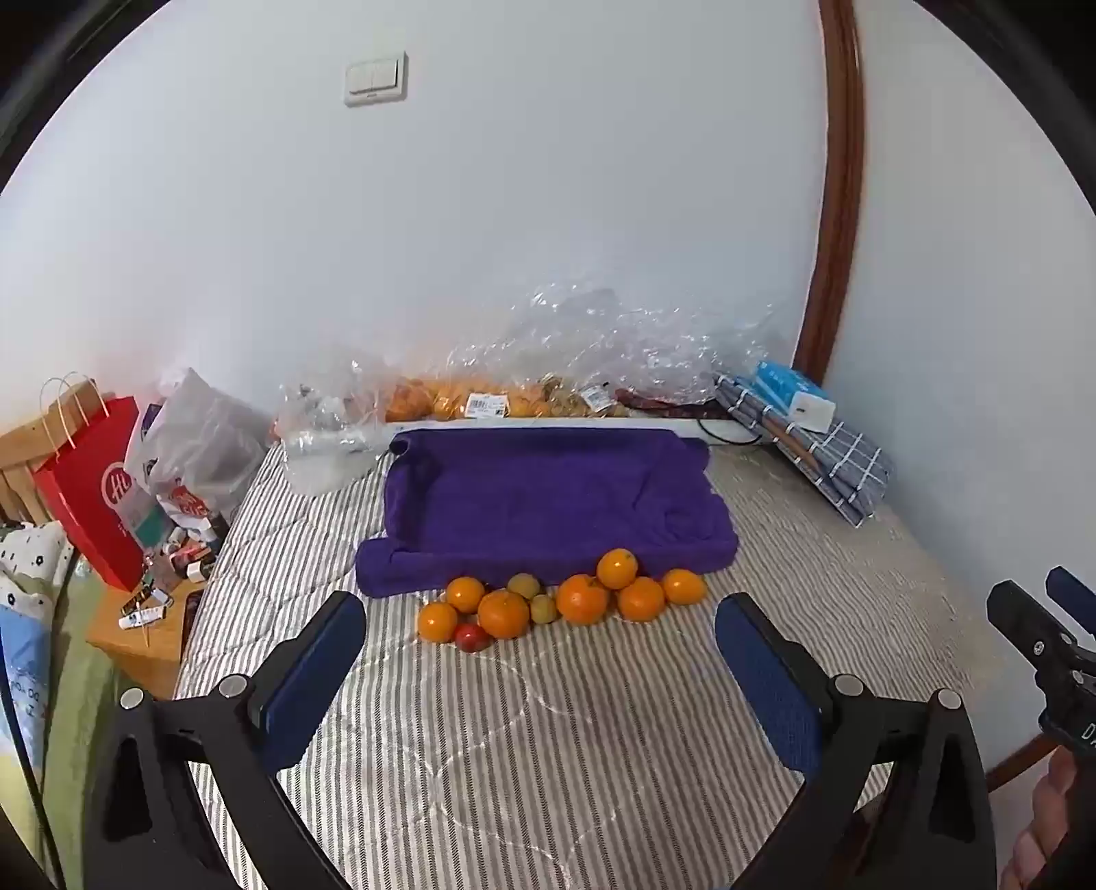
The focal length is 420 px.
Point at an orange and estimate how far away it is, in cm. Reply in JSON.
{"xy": [580, 598], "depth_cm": 32.4}
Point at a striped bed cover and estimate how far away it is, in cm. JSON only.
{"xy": [607, 755], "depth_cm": 24.9}
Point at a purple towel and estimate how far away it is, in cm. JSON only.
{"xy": [488, 505], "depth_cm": 45.0}
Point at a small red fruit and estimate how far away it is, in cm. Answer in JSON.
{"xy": [470, 638], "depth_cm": 30.7}
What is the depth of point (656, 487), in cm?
48.1
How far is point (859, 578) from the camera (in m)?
0.378
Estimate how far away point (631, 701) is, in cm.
28.4
